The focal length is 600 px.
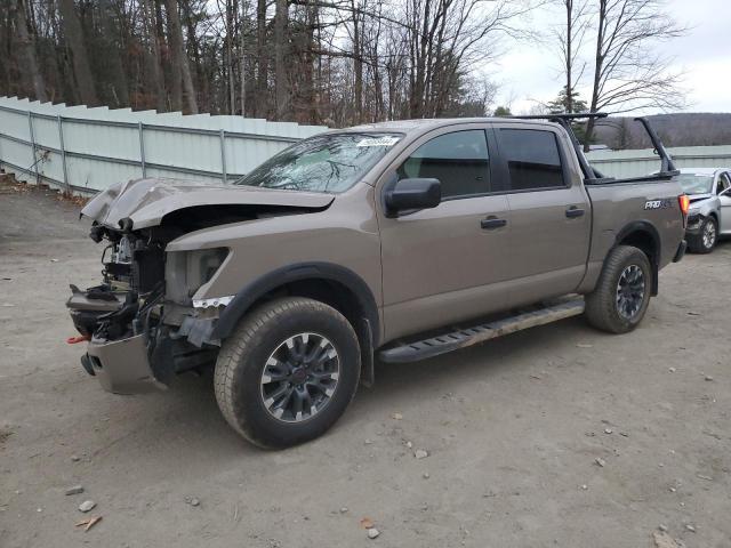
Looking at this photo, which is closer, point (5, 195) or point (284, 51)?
point (5, 195)

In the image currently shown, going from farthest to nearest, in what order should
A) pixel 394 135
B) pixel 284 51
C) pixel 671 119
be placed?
pixel 671 119 → pixel 284 51 → pixel 394 135

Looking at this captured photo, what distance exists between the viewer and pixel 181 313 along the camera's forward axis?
10.6 ft

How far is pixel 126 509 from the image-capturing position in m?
2.92

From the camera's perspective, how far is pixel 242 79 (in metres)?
18.5

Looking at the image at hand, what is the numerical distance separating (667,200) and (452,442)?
3.73m

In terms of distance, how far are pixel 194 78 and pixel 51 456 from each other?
1003 inches

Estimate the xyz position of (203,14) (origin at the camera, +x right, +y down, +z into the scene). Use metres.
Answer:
(-6.09, -9.79, 22.50)

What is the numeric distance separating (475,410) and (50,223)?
34.1ft

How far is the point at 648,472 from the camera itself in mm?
3240

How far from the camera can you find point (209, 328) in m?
3.08

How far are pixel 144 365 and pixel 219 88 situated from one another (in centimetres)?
2471

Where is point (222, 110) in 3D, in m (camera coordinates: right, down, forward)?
(-5.98, -6.84, 24.91)

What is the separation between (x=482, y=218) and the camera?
4.23 metres

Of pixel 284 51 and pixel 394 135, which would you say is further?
pixel 284 51

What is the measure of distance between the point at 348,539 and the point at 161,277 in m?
1.72

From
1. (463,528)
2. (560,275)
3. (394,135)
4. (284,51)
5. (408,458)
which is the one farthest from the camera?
(284,51)

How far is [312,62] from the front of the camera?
18.9 meters

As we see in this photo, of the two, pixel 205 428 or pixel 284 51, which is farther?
pixel 284 51

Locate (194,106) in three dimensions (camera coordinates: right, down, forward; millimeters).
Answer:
(-4970, -4871, 17375)

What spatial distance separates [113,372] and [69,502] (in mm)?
667

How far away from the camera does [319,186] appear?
393 cm

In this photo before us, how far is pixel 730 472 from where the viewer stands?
3242 mm
